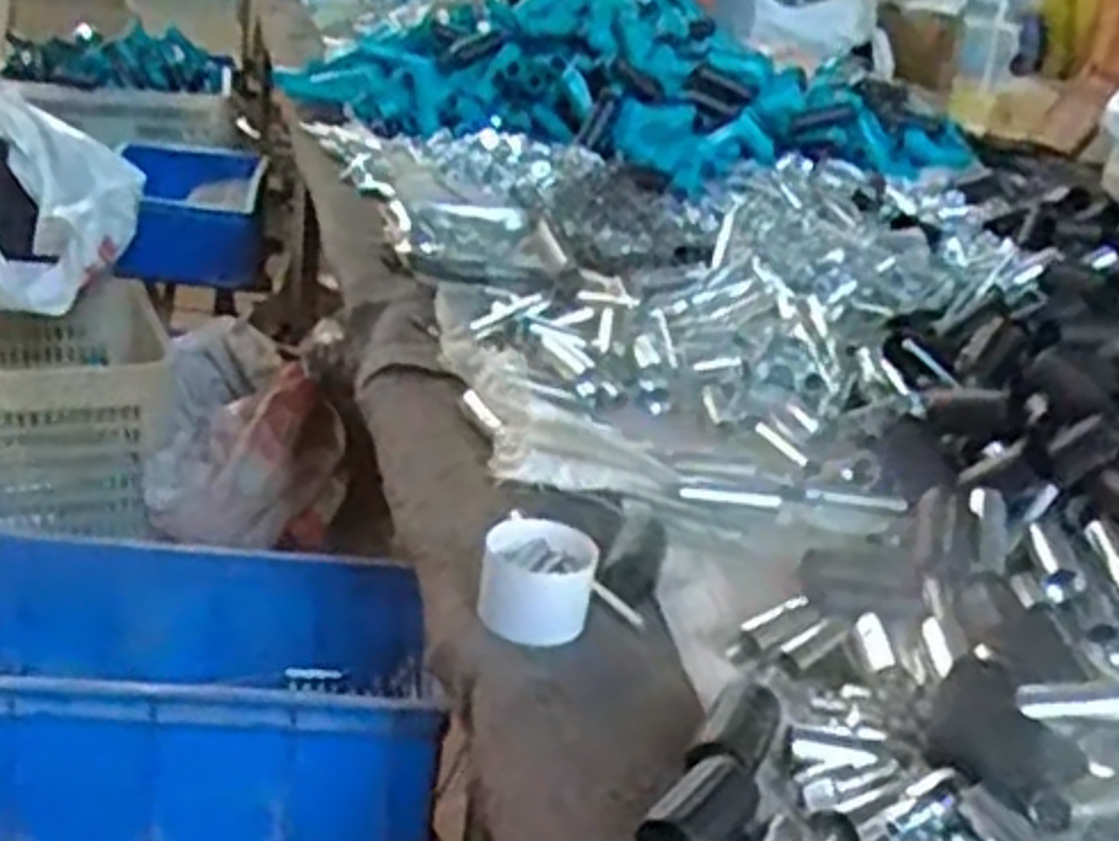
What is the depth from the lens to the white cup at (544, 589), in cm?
77.3
